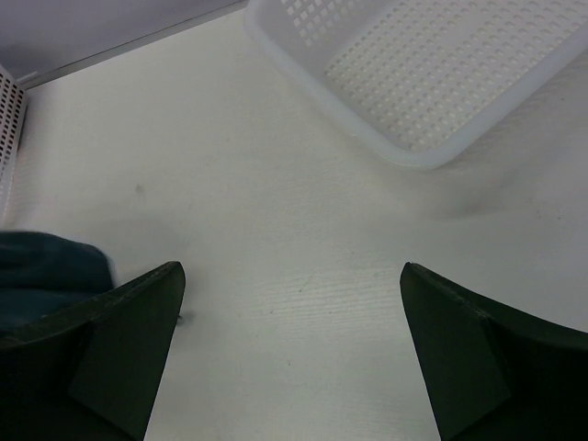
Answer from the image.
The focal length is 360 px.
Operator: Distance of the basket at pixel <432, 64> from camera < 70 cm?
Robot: yes
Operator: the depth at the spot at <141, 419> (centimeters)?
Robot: 10.9
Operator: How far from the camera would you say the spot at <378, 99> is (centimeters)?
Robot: 38.5
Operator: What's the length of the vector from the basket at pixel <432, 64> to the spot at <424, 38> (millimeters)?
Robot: 37
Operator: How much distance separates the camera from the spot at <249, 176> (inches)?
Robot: 16.5
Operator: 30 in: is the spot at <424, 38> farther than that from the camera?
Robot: no
